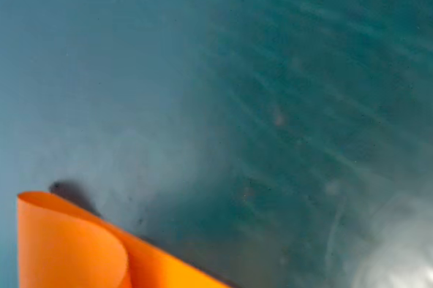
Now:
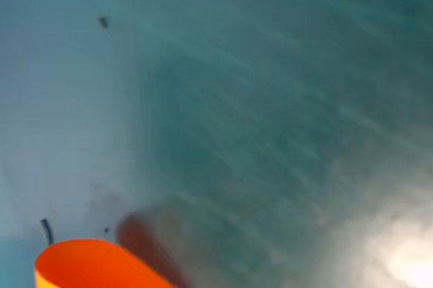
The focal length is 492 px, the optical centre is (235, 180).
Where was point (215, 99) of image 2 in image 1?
[181, 21]
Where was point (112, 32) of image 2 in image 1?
out of view
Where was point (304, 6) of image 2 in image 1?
out of view
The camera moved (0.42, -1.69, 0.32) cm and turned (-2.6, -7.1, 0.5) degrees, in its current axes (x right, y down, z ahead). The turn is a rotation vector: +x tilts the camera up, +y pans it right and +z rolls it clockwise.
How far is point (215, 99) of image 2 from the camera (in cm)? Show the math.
Same point in image 1: (181, 21)
Lens distortion: small, but non-square pixels can throw off triangulation
Estimated depth ≈ 8.0 cm
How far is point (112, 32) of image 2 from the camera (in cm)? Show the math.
Same point in image 1: out of view, so can't triangulate
Estimated depth ≈ 10.0 cm
